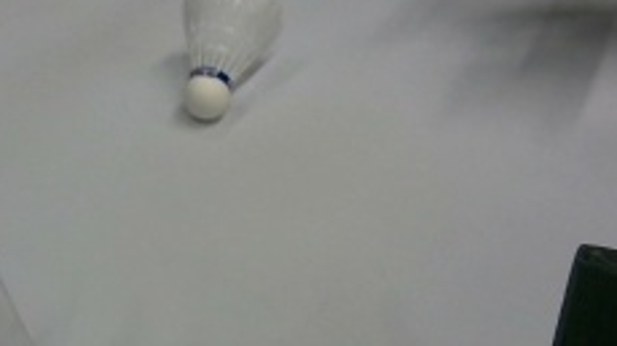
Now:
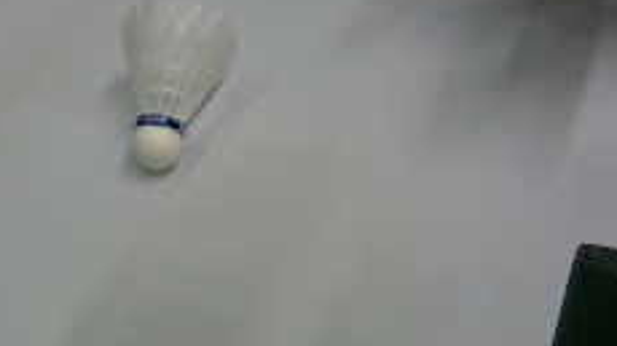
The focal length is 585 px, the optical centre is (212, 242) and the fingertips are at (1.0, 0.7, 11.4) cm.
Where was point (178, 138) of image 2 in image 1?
[227, 91]
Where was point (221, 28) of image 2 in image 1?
[271, 3]
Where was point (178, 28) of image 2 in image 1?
out of view
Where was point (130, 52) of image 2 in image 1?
[188, 22]
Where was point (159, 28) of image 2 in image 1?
out of view
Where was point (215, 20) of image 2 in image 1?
out of view
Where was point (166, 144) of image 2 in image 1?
[216, 95]
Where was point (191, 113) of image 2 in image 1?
[239, 76]
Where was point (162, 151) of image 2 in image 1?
[212, 101]
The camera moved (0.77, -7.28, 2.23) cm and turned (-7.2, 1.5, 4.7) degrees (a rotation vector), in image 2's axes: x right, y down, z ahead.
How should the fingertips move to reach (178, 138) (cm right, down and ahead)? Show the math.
In image 1: (227, 91)
Lens distortion: small
Without the rotation = (227, 91) rotated by (7.2, -1.5, -4.7) degrees = (196, 9)
Shift in y = 9 - 138 = -129 px
Pixels from centre = 9 - 242 = -233 px
Depth = (focal length · move down - pixels from centre · move ahead) / shift = (585 · (-7.28) - (-233) · 2.23) / (-129) = (-4258.8 - (-519.59)) / (-129) = -3739.21 / (-129) = 29.0 cm
Right of the camera = (x - centre x) · depth / focal length = (178 - 212) · 29.0 / 585 = -1.7 cm
Down from the camera = (y - centre y) · depth / focal length = (138 - 242) · 29.0 / 585 = -5.2 cm
From the fingertips = (right, down, depth) - fingertips = (-1.7, -5.2, 29.0) - (1.0, 0.7, 11.4) = (-2.7, -5.9, 17.6) cm
Would the fingertips close on that exact spot? no
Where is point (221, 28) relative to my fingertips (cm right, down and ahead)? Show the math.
In image 1: (271, 3)
Lens distortion: small
Without the rotation = (271, 3) rotated by (7.2, -1.5, -4.7) degrees = (235, -91)
Shift in y = -91 - 28 = -119 px
Pixels from centre = -91 - 242 = -333 px
Depth = (focal length · move down - pixels from centre · move ahead) / shift = (585 · (-7.28) - (-333) · 2.23) / (-119) = (-4258.8 - (-742.59)) / (-119) = -3516.21 / (-119) = 29.5 cm
Right of the camera = (x - centre x) · depth / focal length = (221 - 212) · 29.5 / 585 = 0.5 cm
Down from the camera = (y - centre y) · depth / focal length = (28 - 242) · 29.5 / 585 = -10.8 cm
From the fingertips = (right, down, depth) - fingertips = (0.5, -10.8, 29.5) - (1.0, 0.7, 11.4) = (-0.5, -11.5, 18.1) cm
Would the fingertips close on that exact spot? no
